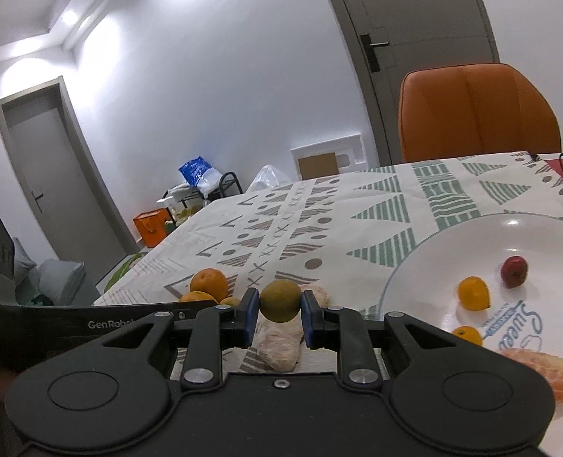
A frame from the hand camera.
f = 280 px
From this vantage point, how far off is the white plate at (443, 243)? A rough figure will do.
Answer: 20 centimeters
From this vantage point, how far off is the greenish fruit at (280, 300)? A rough figure will do.
Answer: 13 centimeters
From this vantage point, how far off is point (281, 149)? A rough figure will do.
Answer: 176 centimeters
From this vantage point, how far off is point (403, 2)? A rough figure will do.
Answer: 103 centimeters
From this vantage point, how far off is point (339, 251)? A rough figure will do.
Answer: 29 centimeters
From this vantage point, how far off is point (285, 112)? A rough figure will do.
Answer: 162 centimeters
Distance of point (492, 203) from the lens? A rough figure will do.
Answer: 25 centimeters
